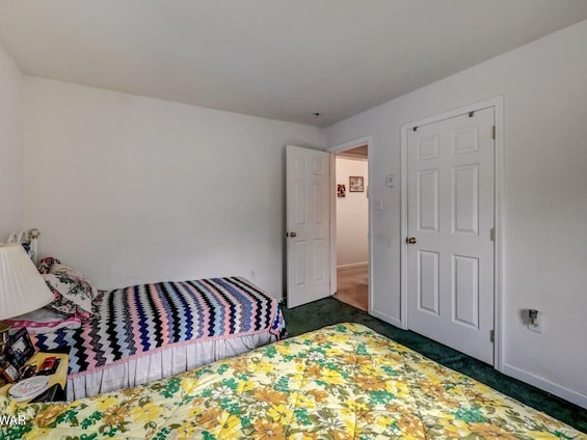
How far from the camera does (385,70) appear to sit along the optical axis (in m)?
2.33

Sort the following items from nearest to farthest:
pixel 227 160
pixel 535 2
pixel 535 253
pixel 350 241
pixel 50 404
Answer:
pixel 50 404 → pixel 535 2 → pixel 535 253 → pixel 227 160 → pixel 350 241

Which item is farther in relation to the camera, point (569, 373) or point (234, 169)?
point (234, 169)

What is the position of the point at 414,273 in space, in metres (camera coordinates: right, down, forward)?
(1.19, 0.53, 2.85)

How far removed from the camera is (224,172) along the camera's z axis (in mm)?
3257

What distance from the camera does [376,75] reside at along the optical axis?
2418 mm

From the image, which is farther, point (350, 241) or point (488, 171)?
point (350, 241)

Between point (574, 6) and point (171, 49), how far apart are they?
8.11 ft

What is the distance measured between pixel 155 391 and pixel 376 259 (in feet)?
8.66

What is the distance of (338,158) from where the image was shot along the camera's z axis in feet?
18.1

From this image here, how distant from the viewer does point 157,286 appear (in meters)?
2.59

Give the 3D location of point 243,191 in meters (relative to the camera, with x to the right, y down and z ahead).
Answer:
(-0.62, -0.35, 3.39)

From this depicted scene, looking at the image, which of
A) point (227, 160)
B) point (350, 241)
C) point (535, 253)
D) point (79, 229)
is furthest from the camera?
point (350, 241)

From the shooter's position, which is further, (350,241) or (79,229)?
(350,241)

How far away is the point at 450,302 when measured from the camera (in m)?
2.57

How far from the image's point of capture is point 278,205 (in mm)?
3668

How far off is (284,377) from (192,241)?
2.25 metres

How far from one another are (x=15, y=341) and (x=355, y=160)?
5.46m

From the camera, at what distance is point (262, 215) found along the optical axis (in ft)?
11.6

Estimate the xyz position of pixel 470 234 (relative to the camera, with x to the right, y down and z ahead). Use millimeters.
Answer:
(1464, 115, 2400)

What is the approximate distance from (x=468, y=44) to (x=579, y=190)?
47.4 inches

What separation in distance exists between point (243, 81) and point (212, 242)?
1.73 metres

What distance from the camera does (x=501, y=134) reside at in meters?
2.18
